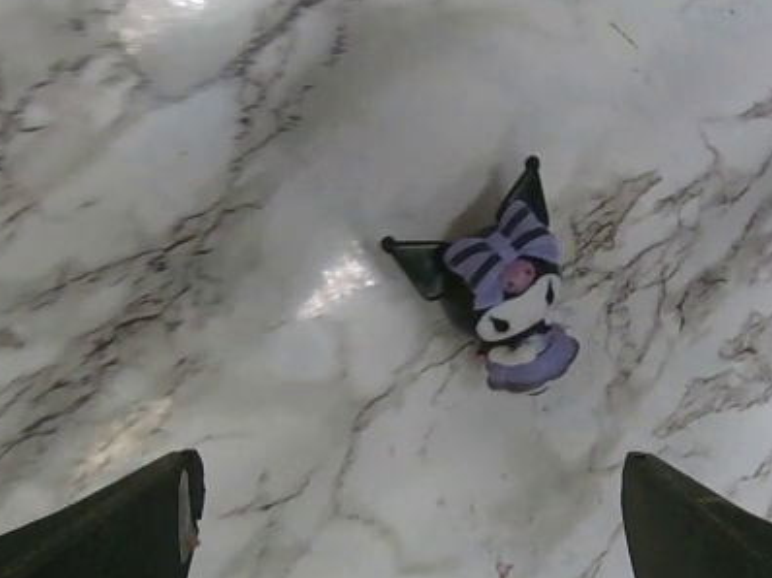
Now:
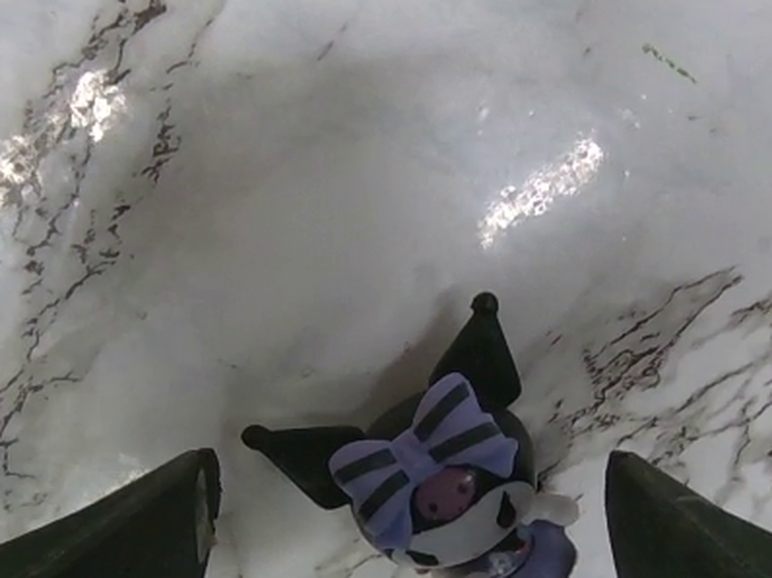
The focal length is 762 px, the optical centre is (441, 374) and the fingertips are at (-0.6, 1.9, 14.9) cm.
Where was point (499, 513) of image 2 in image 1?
[546, 293]
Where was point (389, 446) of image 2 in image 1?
[485, 240]
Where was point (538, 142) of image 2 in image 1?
[552, 75]
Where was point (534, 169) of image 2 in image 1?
[549, 92]
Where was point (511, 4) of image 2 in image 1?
out of view
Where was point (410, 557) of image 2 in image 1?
[492, 323]
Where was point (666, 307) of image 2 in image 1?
[618, 193]
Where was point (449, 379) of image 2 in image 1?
[516, 203]
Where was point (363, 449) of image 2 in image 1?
[467, 243]
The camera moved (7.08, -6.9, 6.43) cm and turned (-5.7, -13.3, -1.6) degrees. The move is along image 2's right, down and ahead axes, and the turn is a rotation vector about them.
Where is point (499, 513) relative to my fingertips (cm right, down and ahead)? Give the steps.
Match in image 1: (546, 293)
Lens distortion: small
Corrected for the turn = (546, 293) rotated by (5.7, 13.3, 1.6) degrees = (743, 213)
Shift in y = 213 - 513 = -300 px
Pixels from centre = 213 - 374 = -161 px
Depth = (focal length × move down - pixels from centre × move ahead) / shift = (762 × (-6.9) - (-161) × 6.43) / (-300) = (-5257.8 - (-1035.23)) / (-300) = -4222.57 / (-300) = 14.1 cm
Right of the camera = (x - centre x) × depth / focal length = (499 - 441) × 14.1 / 762 = 1.1 cm
Down from the camera = (y - centre y) × depth / focal length = (513 - 374) × 14.1 / 762 = 2.6 cm
Offset = (right, down, depth) - fingertips = (1.1, 2.6, 14.1) - (-0.6, 1.9, 14.9) = (1.7, 0.7, -0.8) cm
Between the fingers? yes
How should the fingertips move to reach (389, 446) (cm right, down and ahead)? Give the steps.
Match in image 1: (485, 240)
Lens distortion: small
Corrected for the turn = (485, 240) rotated by (5.7, 13.3, 1.6) degrees = (677, 156)
Shift in y = 156 - 446 = -290 px
Pixels from centre = 156 - 374 = -218 px
Depth = (focal length × move down - pixels from centre × move ahead) / shift = (762 × (-6.9) - (-218) × 6.43) / (-290) = (-5257.8 - (-1401.74)) / (-290) = -3856.06 / (-290) = 13.3 cm
Right of the camera = (x - centre x) × depth / focal length = (389 - 441) × 13.3 / 762 = -0.9 cm
Down from the camera = (y - centre y) × depth / focal length = (446 - 374) × 13.3 / 762 = 1.3 cm
Offset = (right, down, depth) - fingertips = (-0.9, 1.3, 13.3) - (-0.6, 1.9, 14.9) = (-0.3, -0.6, -1.6) cm
Between the fingers? maybe
